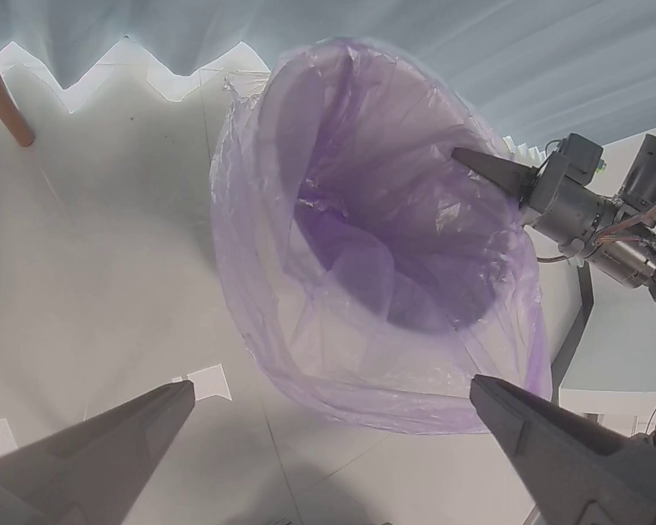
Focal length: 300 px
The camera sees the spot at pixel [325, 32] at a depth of 39.9 cm.
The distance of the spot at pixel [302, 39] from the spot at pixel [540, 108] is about 91.2 cm.
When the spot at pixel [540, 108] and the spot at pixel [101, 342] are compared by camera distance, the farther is the spot at pixel [540, 108].
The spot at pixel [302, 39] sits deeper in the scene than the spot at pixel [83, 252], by 7.3 cm.
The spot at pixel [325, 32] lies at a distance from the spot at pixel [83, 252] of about 50.3 cm.
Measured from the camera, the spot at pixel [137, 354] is 38.4 cm away.
